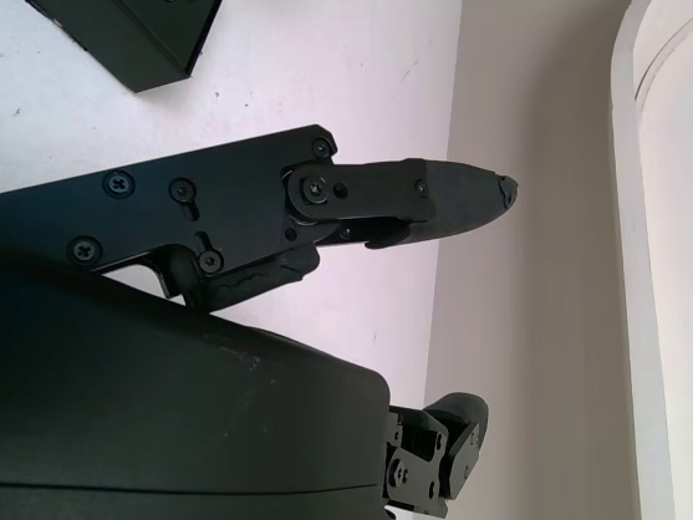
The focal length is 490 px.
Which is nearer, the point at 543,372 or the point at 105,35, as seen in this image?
the point at 105,35

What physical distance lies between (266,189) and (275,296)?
293 mm

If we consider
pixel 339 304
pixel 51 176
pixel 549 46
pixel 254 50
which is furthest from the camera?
pixel 549 46

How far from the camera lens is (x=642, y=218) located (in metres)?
0.597

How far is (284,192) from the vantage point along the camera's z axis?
8.7cm

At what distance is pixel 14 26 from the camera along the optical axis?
7.75 inches

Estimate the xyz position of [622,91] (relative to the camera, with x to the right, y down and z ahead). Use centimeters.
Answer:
(38.7, -23.6, 67.2)

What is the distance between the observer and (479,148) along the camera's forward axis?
844mm

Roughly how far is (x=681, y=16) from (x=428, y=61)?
1.486ft

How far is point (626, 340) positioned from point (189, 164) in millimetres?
602

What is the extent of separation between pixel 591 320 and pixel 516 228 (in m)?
0.181

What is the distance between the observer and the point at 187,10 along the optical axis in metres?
0.226

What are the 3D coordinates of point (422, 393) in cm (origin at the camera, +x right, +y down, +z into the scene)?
(11.5, 20.1, 74.0)

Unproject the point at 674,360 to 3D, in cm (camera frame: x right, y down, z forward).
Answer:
(44.4, 13.5, 65.4)

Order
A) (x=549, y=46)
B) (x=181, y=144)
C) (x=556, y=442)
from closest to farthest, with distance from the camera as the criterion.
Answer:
(x=181, y=144), (x=556, y=442), (x=549, y=46)

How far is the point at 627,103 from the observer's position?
2.171 feet

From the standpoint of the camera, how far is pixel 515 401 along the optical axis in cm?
69.5

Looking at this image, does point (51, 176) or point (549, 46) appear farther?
point (549, 46)

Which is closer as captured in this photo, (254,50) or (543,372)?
(254,50)

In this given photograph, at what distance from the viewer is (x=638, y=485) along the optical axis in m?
0.494

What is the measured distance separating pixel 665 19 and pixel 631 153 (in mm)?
329

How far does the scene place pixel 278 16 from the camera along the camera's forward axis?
0.368m

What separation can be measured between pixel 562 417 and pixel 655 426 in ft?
0.519
